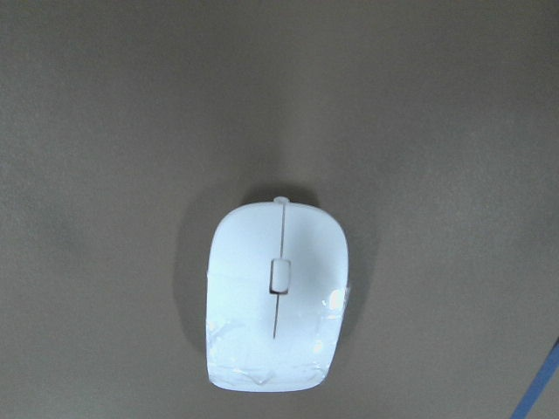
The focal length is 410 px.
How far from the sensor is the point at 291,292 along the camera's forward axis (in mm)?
142

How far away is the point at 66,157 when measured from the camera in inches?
5.40

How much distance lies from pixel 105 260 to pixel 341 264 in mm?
93

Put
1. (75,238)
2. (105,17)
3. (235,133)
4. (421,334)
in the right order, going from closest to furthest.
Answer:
(105,17), (235,133), (75,238), (421,334)

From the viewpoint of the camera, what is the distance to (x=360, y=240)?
162mm

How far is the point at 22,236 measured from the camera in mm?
154

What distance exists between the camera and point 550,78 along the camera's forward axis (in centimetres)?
12.8

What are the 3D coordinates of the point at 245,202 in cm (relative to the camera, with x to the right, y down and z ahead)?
(-1.2, -0.3, 15.0)

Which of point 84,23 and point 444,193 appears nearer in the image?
point 84,23

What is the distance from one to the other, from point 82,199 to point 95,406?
0.410 feet

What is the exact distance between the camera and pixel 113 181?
142 mm

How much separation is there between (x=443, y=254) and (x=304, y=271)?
0.063 m

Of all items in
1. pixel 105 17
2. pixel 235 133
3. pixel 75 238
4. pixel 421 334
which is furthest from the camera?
pixel 421 334

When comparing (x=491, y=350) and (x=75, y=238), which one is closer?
(x=75, y=238)

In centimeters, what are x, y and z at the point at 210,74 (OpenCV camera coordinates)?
(-2.1, -4.2, 12.3)

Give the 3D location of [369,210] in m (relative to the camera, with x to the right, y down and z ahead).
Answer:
(0.034, 0.000, 0.153)

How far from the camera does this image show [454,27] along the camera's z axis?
0.388 ft

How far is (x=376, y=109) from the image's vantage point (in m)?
0.132

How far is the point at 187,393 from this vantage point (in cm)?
20.7

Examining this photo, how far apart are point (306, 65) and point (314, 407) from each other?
17.7 centimetres

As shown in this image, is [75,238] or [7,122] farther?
[75,238]

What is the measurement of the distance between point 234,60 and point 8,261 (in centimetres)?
12.1

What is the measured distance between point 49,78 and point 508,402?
0.262 meters
